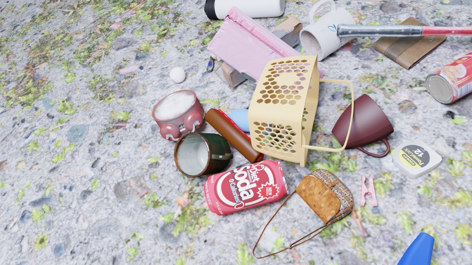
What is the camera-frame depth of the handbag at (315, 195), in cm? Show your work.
Edges: (252, 254), (349, 189)
Physical size across the line of sight ~ 19.8 cm
Size in pixels = sqrt((349 - 252)**2 + (254 - 189)**2) = 117 px
Focal length ~ 340 px
Depth = focal length * physical size / size in pixels = 340 * 19.8 / 117 = 57.5 cm
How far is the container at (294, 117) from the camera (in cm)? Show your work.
Edges: (301, 55), (301, 166)
Physical size across the line of sight ~ 20.0 cm
Size in pixels = 166 - 55 = 111 px
Depth = focal length * physical size / size in pixels = 340 * 20.0 / 111 = 61.3 cm
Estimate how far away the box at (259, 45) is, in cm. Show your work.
Edges: (232, 6), (300, 55)
Physical size across the line of sight ~ 17.5 cm
Size in pixels = sqrt((300 - 232)**2 + (55 - 6)**2) = 84 px
Depth = focal length * physical size / size in pixels = 340 * 17.5 / 84 = 70.8 cm
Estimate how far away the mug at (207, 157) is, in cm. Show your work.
Edges: (173, 154), (232, 155)
Physical size across the line of sight ~ 11.4 cm
Size in pixels = sqrt((232 - 173)**2 + (155 - 154)**2) = 59 px
Depth = focal length * physical size / size in pixels = 340 * 11.4 / 59 = 65.7 cm
